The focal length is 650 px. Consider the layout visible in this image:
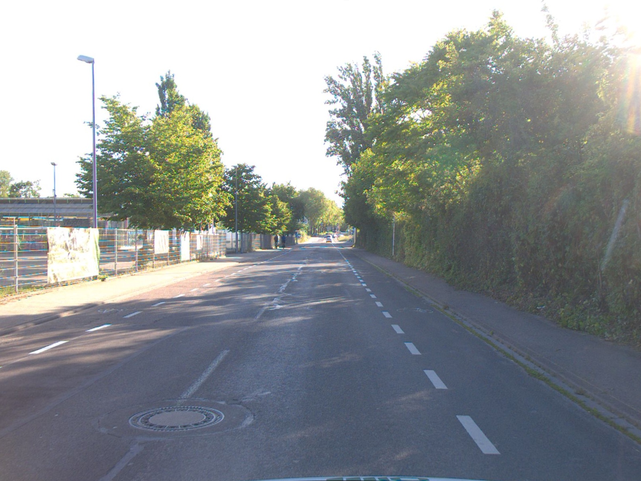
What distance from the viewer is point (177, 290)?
18394 mm

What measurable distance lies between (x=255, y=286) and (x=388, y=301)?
16.9 feet

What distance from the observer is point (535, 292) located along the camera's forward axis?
13.8 meters

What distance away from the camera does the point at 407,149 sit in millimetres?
20872

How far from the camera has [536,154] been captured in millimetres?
14613

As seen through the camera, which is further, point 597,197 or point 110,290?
point 110,290

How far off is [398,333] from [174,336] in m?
3.39

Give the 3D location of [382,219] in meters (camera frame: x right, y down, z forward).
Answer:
(5.11, -1.64, 53.23)

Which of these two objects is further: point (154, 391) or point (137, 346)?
point (137, 346)

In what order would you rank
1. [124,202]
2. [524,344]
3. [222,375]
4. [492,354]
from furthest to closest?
1. [124,202]
2. [524,344]
3. [492,354]
4. [222,375]

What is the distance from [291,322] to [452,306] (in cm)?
447

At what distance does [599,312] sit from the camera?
33.6ft

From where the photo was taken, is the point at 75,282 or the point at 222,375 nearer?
the point at 222,375

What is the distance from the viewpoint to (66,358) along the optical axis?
8076 mm

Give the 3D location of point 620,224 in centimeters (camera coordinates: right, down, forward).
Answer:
(481, -24, 1021)

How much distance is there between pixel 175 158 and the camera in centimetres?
3073

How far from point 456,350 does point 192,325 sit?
4.59 metres

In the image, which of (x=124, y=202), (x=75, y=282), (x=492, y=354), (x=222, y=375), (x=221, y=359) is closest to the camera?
(x=222, y=375)

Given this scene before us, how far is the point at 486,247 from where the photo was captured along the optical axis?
18.5 meters

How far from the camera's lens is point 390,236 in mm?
46362

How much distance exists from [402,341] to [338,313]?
3.33 metres

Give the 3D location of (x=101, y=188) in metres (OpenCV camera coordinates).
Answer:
(-9.24, -2.07, 27.70)

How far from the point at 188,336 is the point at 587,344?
18.7 ft
